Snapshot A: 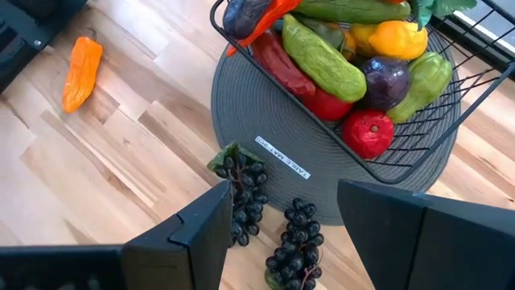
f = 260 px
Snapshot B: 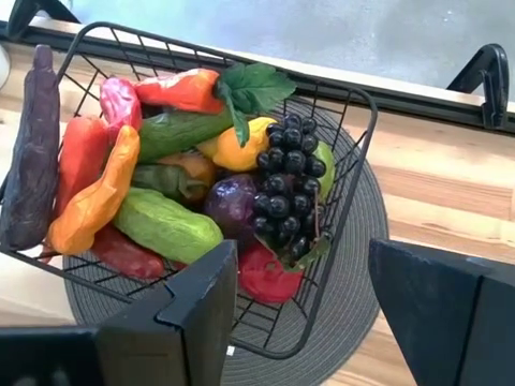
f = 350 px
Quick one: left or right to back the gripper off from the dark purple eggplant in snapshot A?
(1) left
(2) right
1
